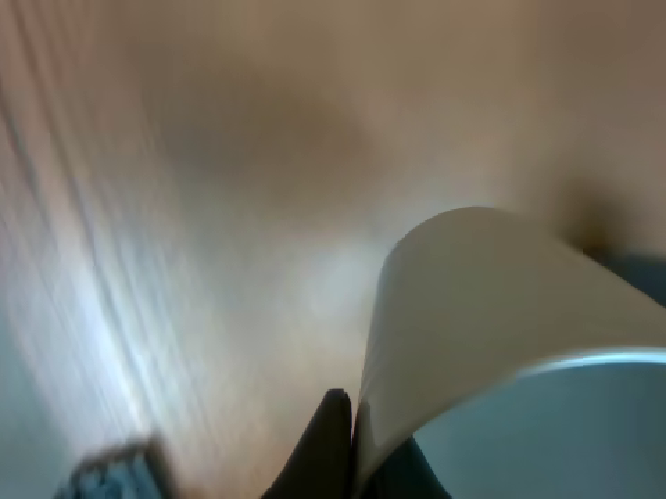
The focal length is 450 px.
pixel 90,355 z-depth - 352 millimetres
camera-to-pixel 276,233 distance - 351 millimetres
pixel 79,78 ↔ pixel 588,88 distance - 390 millimetres
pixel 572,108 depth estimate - 354 millimetres
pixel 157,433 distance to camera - 361 millimetres
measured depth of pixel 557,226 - 363 millimetres
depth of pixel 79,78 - 332 millimetres
